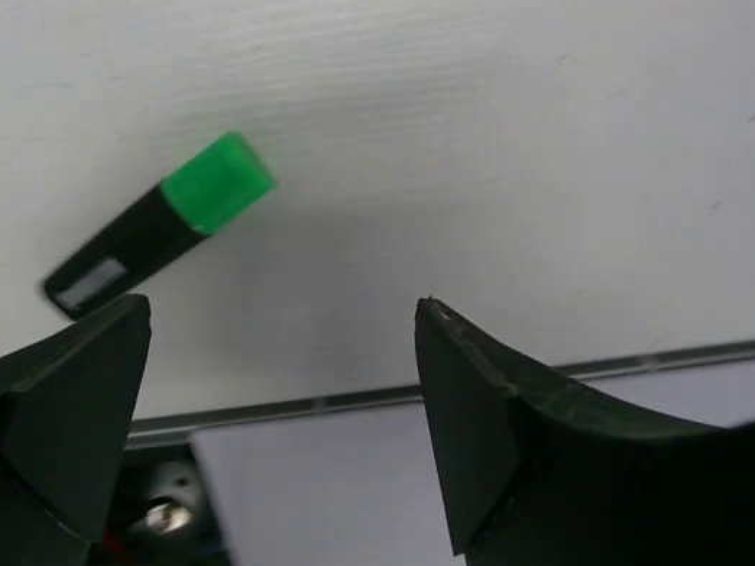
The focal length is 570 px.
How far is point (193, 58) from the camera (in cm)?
19.9
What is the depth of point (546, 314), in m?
0.240
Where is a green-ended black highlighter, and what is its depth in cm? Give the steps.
Location: (159, 227)
Edge pixels: (134, 201), (176, 259)
Apparent size = √((176 - 134)² + (259 - 201)²) = 72 px
Actual size ≈ 2.7 cm
Distance from the camera = focal length × actual size / apparent size = 570 × 2.7 / 72 = 21.4 cm
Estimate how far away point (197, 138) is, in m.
0.211
